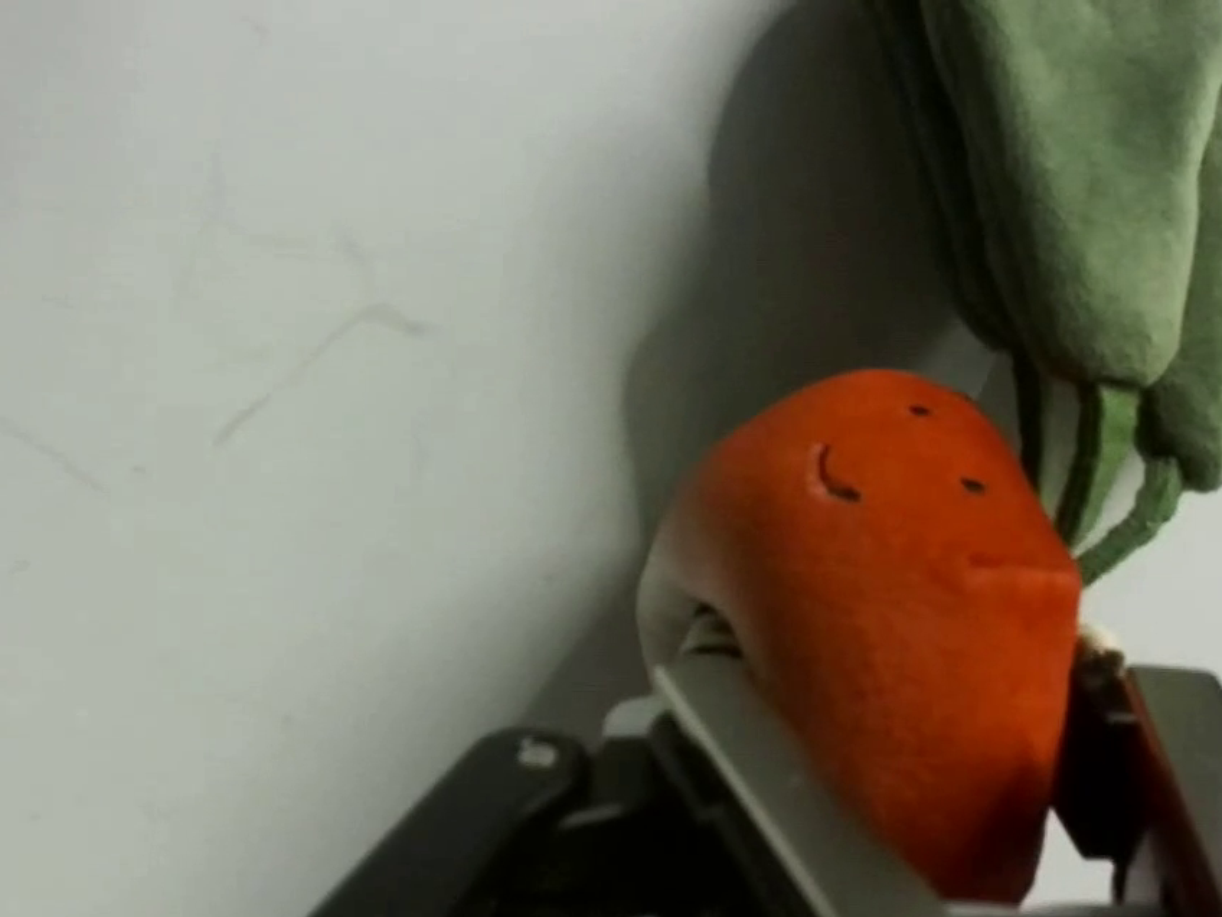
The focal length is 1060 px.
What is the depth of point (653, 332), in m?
0.19
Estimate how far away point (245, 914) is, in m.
0.21
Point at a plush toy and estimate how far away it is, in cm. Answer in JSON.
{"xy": [882, 606], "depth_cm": 12.4}
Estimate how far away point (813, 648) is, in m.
0.13
